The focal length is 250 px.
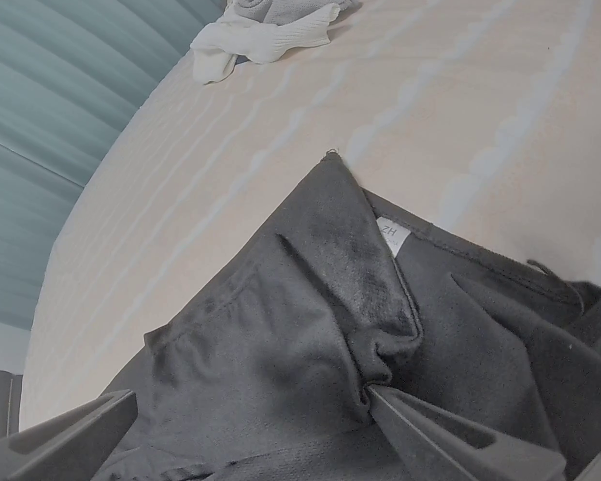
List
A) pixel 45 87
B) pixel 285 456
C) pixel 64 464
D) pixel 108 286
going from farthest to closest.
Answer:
1. pixel 45 87
2. pixel 108 286
3. pixel 285 456
4. pixel 64 464

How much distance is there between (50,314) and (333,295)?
843 mm

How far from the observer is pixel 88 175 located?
1.203 m

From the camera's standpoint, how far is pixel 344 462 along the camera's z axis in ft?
0.280

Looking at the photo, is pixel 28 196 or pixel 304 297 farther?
pixel 28 196

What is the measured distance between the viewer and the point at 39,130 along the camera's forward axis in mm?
881

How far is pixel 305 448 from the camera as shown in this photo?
0.318ft

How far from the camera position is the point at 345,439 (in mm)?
91

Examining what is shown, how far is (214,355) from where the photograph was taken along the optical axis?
15.3 centimetres

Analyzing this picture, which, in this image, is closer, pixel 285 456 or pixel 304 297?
pixel 285 456

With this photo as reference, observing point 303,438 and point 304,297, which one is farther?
point 304,297

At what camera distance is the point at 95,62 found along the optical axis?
2.950ft

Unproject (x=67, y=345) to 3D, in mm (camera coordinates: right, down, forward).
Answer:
(-440, 197, 321)

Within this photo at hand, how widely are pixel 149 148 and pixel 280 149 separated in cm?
42.5

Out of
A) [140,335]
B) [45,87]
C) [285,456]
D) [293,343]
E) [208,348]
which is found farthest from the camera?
[45,87]

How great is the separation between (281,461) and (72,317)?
51.8 centimetres

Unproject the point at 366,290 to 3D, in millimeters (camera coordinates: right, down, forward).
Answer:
(35, 25, 130)

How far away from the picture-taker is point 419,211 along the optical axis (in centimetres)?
13.7

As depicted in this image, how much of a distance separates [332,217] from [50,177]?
5.940 ft

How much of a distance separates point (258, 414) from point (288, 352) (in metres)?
0.040

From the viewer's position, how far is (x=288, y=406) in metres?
0.113

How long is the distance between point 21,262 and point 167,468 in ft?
7.310

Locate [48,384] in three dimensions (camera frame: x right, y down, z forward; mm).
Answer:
(-551, 317, 321)
